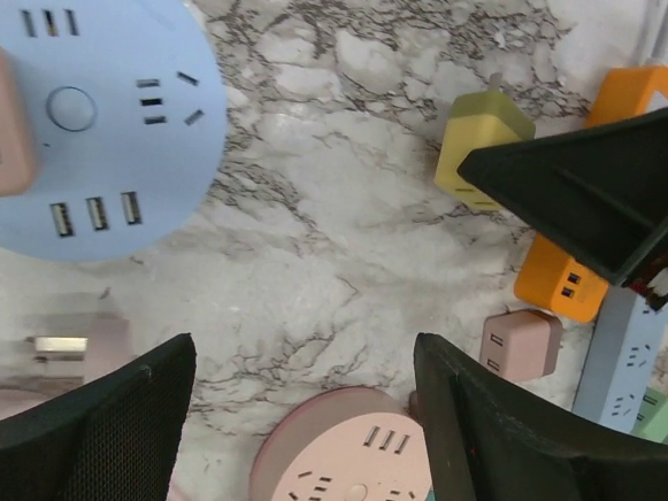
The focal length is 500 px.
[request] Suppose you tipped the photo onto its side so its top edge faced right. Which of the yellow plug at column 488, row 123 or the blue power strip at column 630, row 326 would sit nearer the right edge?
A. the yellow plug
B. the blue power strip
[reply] A
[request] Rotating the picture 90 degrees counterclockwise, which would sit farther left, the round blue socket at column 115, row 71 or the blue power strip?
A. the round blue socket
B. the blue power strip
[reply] A
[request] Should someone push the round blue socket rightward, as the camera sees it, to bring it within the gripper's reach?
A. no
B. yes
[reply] B
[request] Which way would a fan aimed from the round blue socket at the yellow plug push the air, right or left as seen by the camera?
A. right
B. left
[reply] A
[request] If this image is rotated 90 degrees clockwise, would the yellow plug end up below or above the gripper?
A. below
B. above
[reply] A
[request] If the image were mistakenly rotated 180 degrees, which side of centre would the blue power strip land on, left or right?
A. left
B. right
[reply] A
